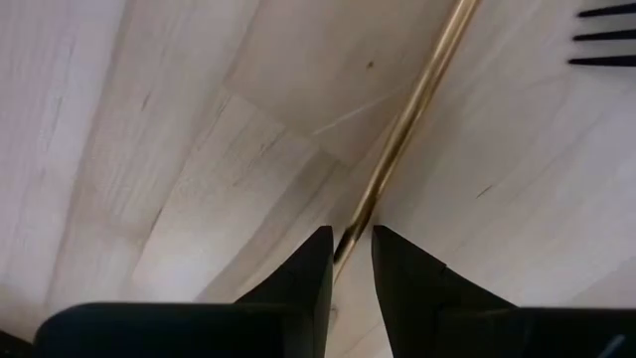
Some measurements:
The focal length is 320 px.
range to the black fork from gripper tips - 8.9 cm.
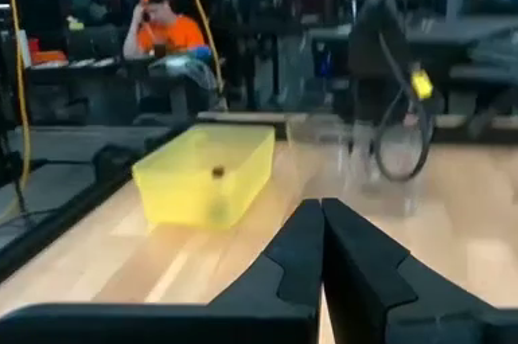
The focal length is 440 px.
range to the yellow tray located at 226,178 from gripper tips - 37.0 cm.
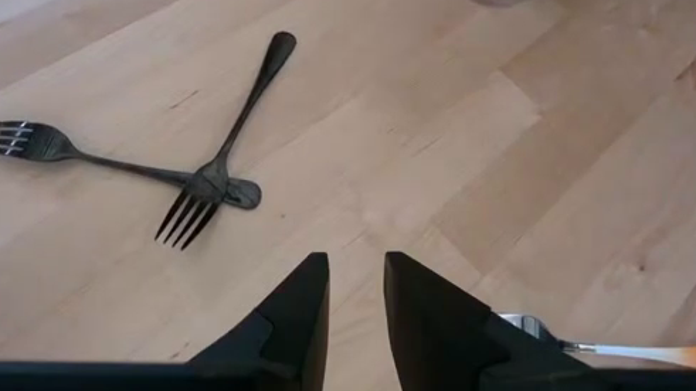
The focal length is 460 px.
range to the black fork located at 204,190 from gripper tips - 18.0 cm.
